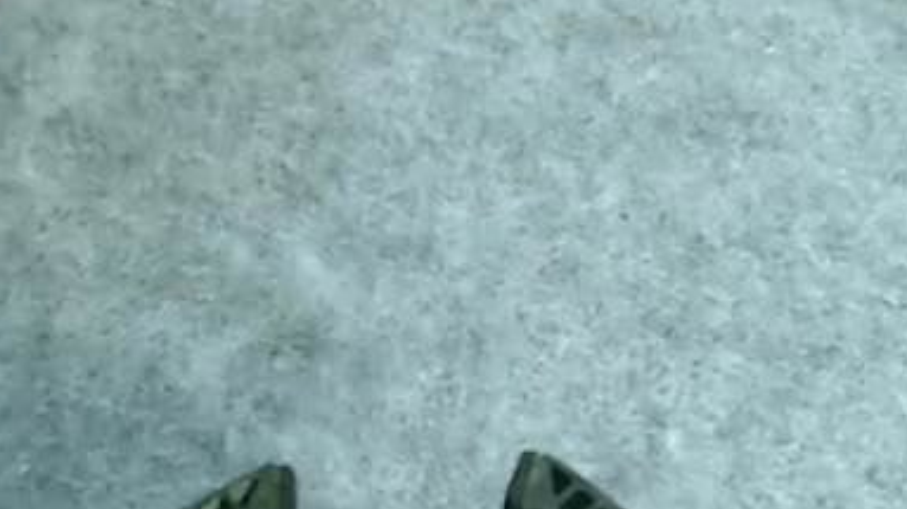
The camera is 16.5 cm above the work surface.
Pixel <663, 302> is 0.0 cm above the work surface.
